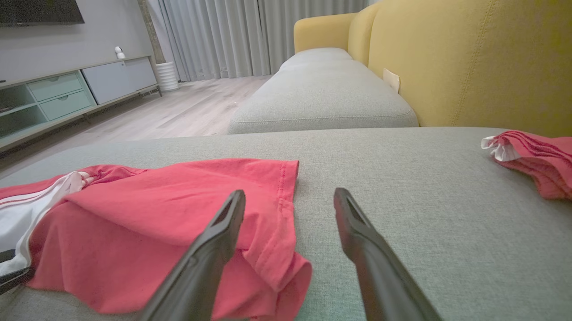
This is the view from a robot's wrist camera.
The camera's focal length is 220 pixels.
### Distance of the spot at pixel (409,66) from the lens?
A. 46.7 cm
B. 70.7 cm
B.

### Depth check: which is nearer the camera, the spot at pixel (459,167) or the spot at pixel (475,114)?
A. the spot at pixel (475,114)
B. the spot at pixel (459,167)
B.

### How far is the spot at pixel (155,122) to the spot at pixel (448,89)?
A. 94.9 cm
B. 208.3 cm
C. 43.3 cm
B.

### Estimate the true distance between the spot at pixel (459,167) and the spot at pixel (479,30).
A. 66.9 cm
B. 35.3 cm
B.

### In this picture, how far from the camera is the spot at pixel (244,70)?
A. 215.3 cm
B. 360.4 cm
C. 603.4 cm
D. 128.6 cm
B.

### Measured from the camera, is the spot at pixel (155,122) farther than the spot at pixel (479,30)?
A. No
B. Yes
B.

### Length of the straight line joining the spot at pixel (475,114) and the spot at pixel (409,66)?
A. 32.7 cm
B. 61.0 cm
A.

